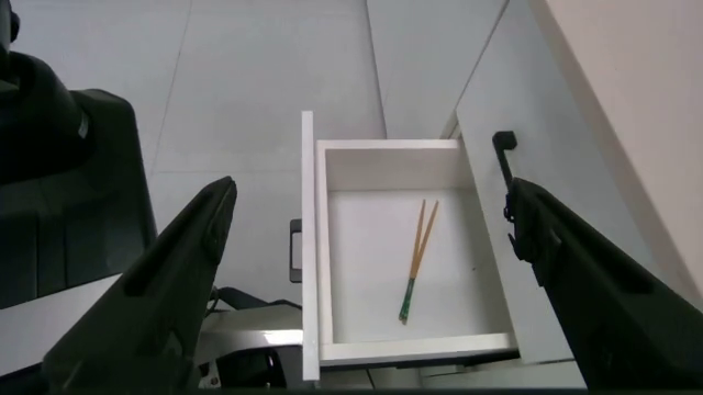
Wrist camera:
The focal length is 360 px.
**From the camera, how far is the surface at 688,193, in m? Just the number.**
0.227

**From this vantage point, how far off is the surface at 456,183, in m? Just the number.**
0.673

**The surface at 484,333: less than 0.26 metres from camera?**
No.

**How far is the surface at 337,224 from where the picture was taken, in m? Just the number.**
0.656

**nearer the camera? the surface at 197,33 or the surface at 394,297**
surface at 394,297

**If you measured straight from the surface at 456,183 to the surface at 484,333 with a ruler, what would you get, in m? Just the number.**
0.265

